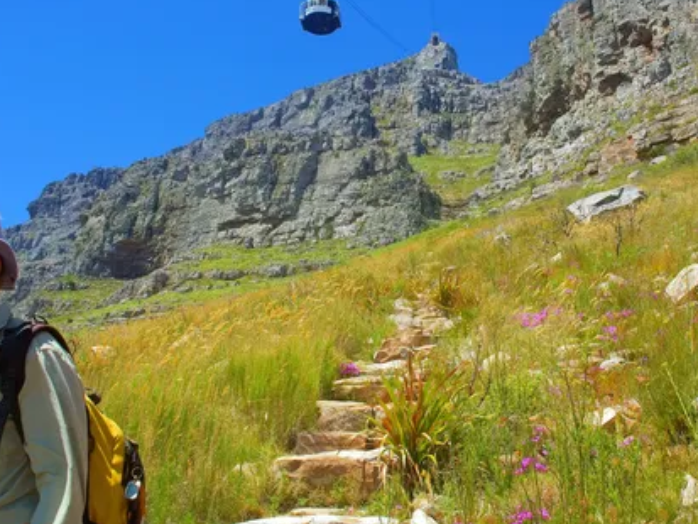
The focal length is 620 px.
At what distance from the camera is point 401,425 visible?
3821 millimetres

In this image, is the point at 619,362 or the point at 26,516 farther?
the point at 619,362

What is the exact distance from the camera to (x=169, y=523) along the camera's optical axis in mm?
3249

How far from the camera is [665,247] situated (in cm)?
730

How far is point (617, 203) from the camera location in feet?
38.9

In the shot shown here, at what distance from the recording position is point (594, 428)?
3077mm

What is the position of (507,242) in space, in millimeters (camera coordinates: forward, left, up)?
(11570, -2944, 361)

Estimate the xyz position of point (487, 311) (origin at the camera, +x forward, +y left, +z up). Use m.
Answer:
(6.66, -1.48, -0.53)

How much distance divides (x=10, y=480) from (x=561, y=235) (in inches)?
381

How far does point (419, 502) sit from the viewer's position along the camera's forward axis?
3.34m

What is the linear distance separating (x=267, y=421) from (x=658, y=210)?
26.9 feet

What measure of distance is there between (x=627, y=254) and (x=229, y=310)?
5322 millimetres

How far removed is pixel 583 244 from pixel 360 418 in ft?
17.7

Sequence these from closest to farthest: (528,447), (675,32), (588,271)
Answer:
(528,447), (588,271), (675,32)

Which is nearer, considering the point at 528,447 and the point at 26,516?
the point at 26,516

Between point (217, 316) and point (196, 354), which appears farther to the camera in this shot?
point (217, 316)

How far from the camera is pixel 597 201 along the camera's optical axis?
1265 cm

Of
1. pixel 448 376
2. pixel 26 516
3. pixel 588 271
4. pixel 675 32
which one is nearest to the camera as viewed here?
pixel 26 516

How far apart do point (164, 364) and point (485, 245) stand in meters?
8.05

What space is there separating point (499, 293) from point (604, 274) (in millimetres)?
1366

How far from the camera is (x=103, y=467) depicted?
2029 mm

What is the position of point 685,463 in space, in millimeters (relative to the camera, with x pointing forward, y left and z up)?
(2912, -1558, -935)

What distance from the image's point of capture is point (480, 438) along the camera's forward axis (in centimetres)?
352
